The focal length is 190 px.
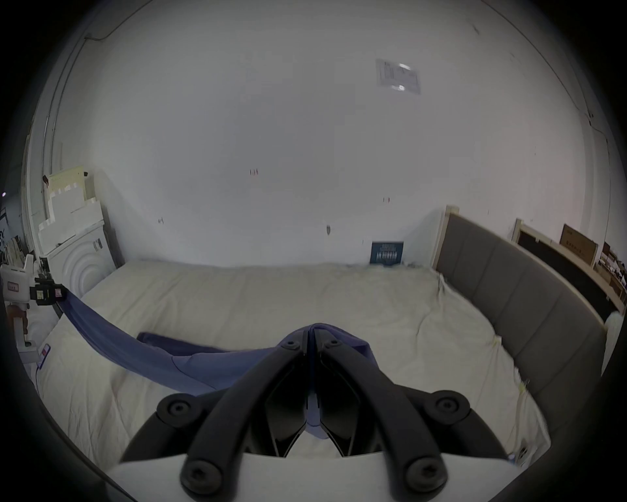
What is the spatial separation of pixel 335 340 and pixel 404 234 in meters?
0.904

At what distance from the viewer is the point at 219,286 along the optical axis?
28.78 inches

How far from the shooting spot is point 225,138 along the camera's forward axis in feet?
2.240

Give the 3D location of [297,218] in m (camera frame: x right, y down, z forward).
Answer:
(-0.074, -0.150, 0.844)

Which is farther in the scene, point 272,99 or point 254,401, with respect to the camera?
point 272,99

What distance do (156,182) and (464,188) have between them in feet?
5.561

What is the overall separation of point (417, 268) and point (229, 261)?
3.186 ft

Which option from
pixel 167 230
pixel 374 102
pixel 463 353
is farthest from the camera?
pixel 167 230

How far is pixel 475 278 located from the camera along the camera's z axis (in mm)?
522

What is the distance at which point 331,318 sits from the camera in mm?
567

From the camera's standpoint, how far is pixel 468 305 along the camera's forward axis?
1.610 ft

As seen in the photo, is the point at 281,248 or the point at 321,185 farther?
the point at 281,248

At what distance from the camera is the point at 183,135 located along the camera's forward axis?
657 millimetres

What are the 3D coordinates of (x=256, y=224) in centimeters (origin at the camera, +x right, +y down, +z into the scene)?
(-27.5, -13.1, 85.3)

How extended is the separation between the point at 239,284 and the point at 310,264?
347 mm

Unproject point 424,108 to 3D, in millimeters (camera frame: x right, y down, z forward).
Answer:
(519, -671, 595)

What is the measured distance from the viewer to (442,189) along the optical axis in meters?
0.756

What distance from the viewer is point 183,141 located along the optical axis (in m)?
0.671

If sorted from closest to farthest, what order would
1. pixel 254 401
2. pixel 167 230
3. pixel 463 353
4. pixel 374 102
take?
1. pixel 254 401
2. pixel 463 353
3. pixel 374 102
4. pixel 167 230

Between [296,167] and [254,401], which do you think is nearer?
[254,401]

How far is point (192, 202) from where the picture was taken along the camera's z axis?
807 mm

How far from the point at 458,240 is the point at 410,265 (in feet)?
0.892

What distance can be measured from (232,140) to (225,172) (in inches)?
6.04
